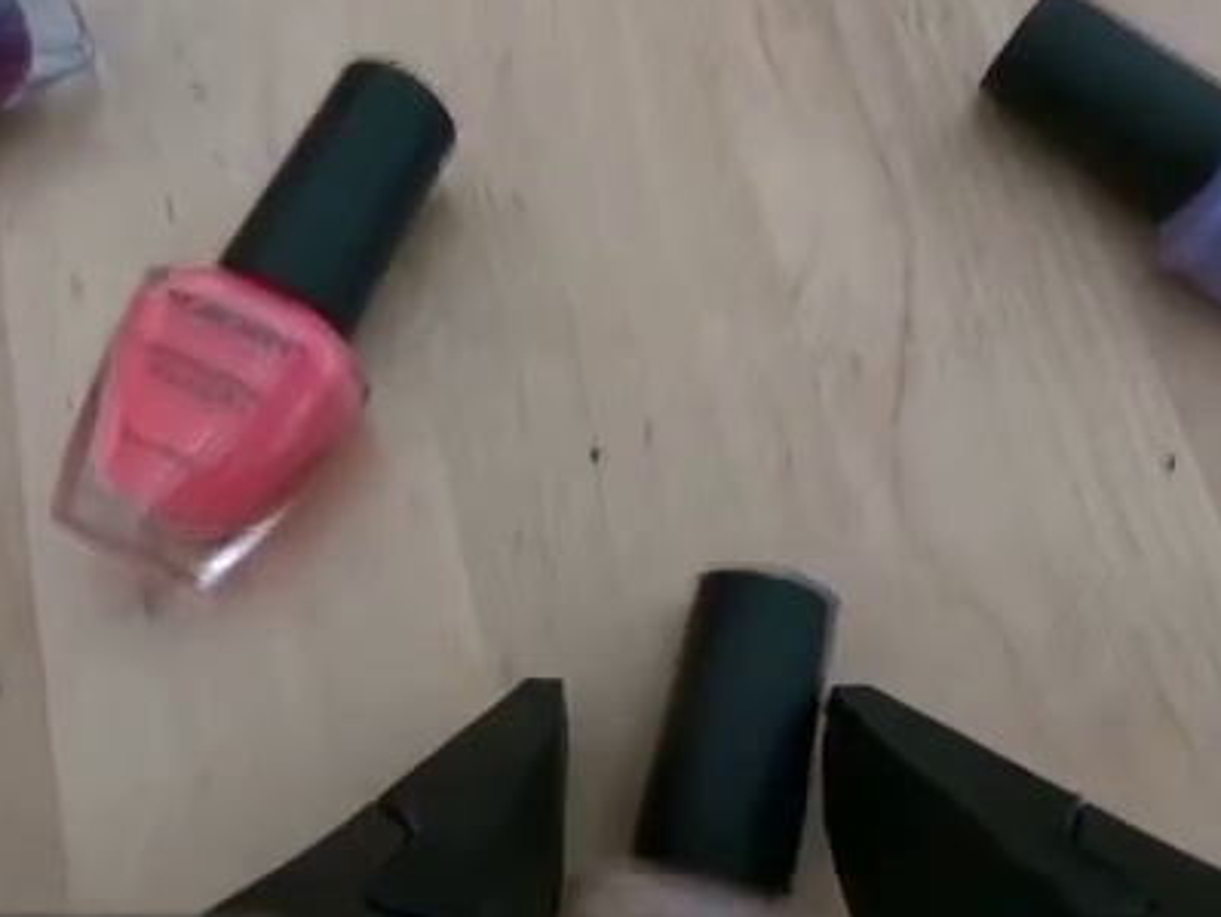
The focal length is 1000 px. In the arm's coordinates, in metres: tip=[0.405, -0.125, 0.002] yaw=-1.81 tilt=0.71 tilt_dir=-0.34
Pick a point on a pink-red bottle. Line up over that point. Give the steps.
Pink-red bottle: at (228, 394)
Where the gripper would land: (689, 716)
Offset right in the image ≈ -0.049 m
Offset up in the image ≈ 0.027 m
Image right, in the arm's axes = (cos(yaw), sin(yaw)) = (cos(-1.81), sin(-1.81)) = (-0.237, -0.972)
Image up, in the arm's axes = (-sin(yaw), cos(yaw)) = (0.972, -0.237)
Move = offset right × image right + offset up × image up = -0.049 × (-0.237, -0.972) + 0.027 × (0.972, -0.237) = (0.038, 0.041) m
Target = tip + move = (0.405, -0.125) + (0.038, 0.041) = (0.443, -0.084) m
Distance to move = √(0.038² + 0.041²) = 0.056 m
Lined up before moving (within 0.02 m)? 0.056 ≥ 0.02, so no
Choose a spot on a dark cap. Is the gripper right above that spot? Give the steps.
Dark cap: at (719, 832)
Where the gripper would land: (689, 716)
Offset right in the image ≈ 0.000 m
Offset up in the image ≈ -0.013 m
Image right, in the arm's axes = (cos(yaw), sin(yaw)) = (cos(-1.81), sin(-1.81)) = (-0.237, -0.972)
Image up, in the arm's axes = (-sin(yaw), cos(yaw)) = (0.972, -0.237)
Move = offset right × image right + offset up × image up = 0.000 × (-0.237, -0.972) + (-0.013) × (0.972, -0.237) = (-0.013, 0.003) m
Target = tip + move = (0.405, -0.125) + (-0.013, 0.003) = (0.392, -0.122) m
Distance to move = √((-0.013)² + 0.003²) = 0.013 m
Lined up (within 0.02 m)? 0.013 < 0.02, so yes
